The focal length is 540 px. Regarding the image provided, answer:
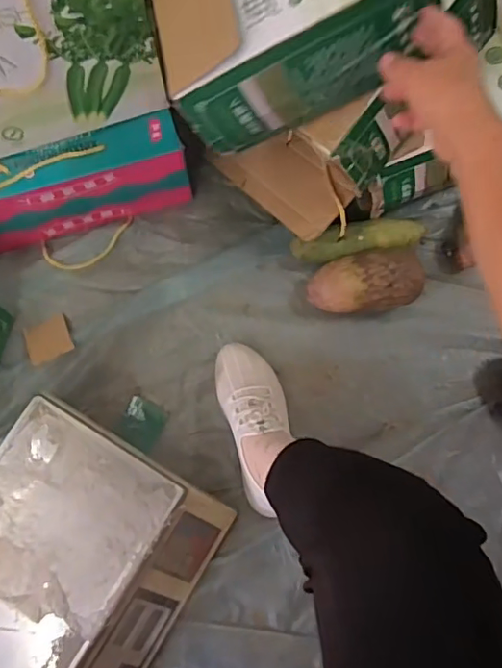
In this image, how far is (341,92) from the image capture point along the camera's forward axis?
1.918 ft

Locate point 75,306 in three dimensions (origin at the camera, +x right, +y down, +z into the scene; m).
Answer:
(-0.270, -0.043, 0.819)

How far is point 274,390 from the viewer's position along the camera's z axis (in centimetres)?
74.8

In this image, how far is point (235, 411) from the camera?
2.348ft

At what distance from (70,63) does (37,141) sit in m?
0.135

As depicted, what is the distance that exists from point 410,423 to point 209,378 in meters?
0.299

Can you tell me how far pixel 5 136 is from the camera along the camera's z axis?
692 mm

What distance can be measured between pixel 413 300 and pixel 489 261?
442 mm

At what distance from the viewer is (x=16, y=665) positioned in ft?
2.044

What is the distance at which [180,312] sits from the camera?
818mm

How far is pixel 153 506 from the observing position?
0.651m

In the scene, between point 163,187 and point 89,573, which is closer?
point 89,573

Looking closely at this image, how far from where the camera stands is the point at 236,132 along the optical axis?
601 millimetres

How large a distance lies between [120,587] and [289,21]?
643 mm

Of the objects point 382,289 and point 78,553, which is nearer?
point 78,553

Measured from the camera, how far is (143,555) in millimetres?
645

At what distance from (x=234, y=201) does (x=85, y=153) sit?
9.39 inches

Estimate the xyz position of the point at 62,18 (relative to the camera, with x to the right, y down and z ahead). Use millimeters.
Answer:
(-202, -337, 567)

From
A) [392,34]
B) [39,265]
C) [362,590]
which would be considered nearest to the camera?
[362,590]

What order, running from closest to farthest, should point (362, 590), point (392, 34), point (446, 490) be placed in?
point (362, 590) → point (392, 34) → point (446, 490)

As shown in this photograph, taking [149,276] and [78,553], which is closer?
[78,553]

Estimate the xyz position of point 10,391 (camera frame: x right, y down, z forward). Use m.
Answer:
(-0.356, 0.085, 0.788)

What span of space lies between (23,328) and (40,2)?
44.5 centimetres
